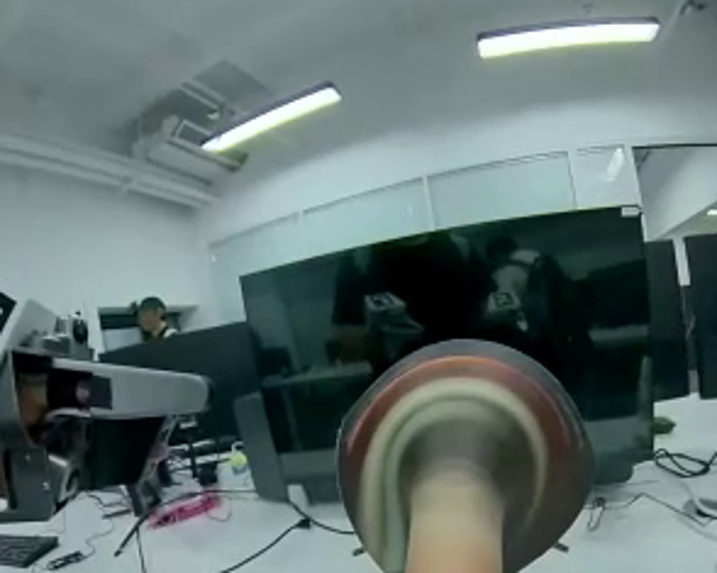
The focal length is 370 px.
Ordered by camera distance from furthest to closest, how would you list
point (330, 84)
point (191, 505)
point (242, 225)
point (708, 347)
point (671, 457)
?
point (242, 225) > point (330, 84) > point (191, 505) > point (708, 347) > point (671, 457)

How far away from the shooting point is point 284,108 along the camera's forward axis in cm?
278.8

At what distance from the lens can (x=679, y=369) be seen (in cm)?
61.1

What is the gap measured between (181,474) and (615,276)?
1238 mm

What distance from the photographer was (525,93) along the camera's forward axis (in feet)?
9.417

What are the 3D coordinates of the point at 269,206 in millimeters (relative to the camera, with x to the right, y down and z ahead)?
(-880, -801, 3826)

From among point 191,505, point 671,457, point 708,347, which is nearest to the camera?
point 671,457

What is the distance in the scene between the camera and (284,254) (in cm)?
371.1

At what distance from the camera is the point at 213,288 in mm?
4098

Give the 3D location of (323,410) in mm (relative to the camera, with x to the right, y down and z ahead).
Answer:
(-63, 197, 580)

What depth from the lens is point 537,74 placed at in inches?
111.81

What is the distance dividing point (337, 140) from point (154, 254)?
2.121 meters

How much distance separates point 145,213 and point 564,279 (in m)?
4.283

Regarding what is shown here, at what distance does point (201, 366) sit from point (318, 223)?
2.481 metres

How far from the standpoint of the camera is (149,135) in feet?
11.116

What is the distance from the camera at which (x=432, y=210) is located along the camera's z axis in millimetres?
3125

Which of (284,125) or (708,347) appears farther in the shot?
(284,125)

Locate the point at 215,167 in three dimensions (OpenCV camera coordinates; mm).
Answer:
(-1482, -1257, 3960)

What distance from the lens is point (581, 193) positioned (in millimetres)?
2635

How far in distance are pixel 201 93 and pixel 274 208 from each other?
1219mm

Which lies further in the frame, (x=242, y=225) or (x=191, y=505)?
(x=242, y=225)

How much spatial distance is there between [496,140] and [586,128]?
2.444 ft

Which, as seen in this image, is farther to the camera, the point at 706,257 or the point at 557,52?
the point at 557,52
